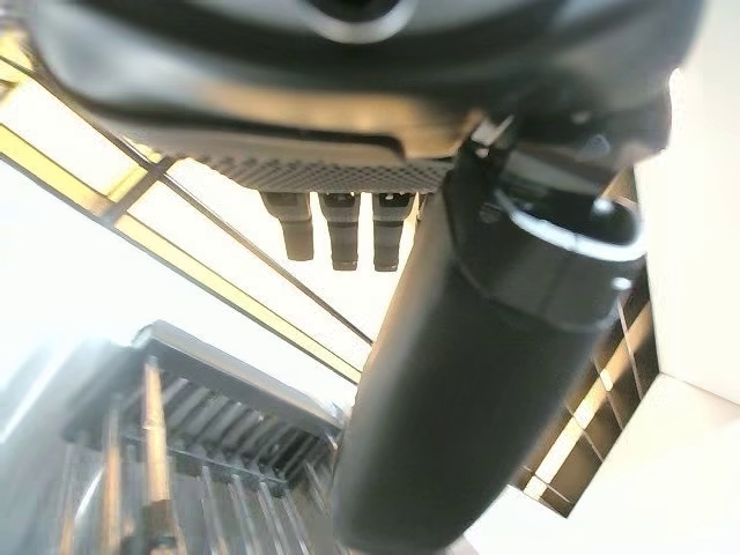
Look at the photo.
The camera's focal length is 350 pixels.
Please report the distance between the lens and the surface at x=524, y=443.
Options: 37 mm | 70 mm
70 mm
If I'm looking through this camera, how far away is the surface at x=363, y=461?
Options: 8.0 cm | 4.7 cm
8.0 cm
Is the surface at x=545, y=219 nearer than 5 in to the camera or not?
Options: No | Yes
Yes
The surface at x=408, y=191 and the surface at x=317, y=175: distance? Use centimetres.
1.9 cm.
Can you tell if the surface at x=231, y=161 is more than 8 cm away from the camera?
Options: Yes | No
No
